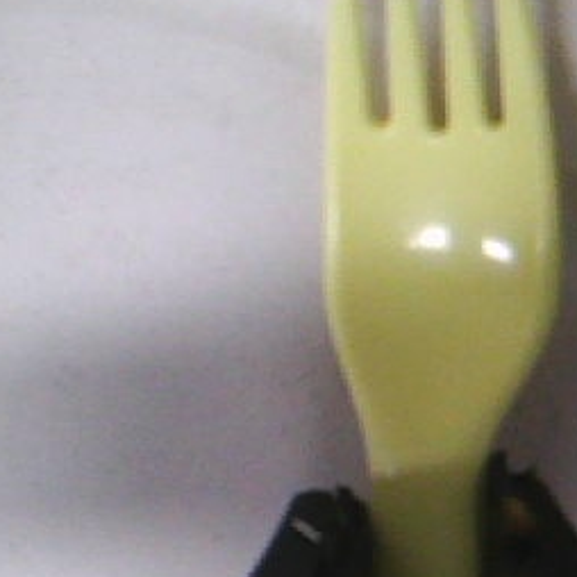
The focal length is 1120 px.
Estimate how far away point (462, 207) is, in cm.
11.0
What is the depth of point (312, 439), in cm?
13.4
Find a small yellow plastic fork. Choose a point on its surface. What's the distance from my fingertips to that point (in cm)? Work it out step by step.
Where the fingertips would meet: at (430, 575), depth ≈ 11.7 cm
Small yellow plastic fork: at (441, 271), depth ≈ 11.1 cm
Forward = object depth − fingertip depth = 11.1 − 11.7 = -0.6 cm
Right of the fingertips ≈ 0.1 cm
Down from the fingertips ≈ -3.2 cm
Distance = √(forward² + right² + down²) = √((-0.6)² + 0.1² + (-3.2)²) = 3.3 cm
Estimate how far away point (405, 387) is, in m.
0.111
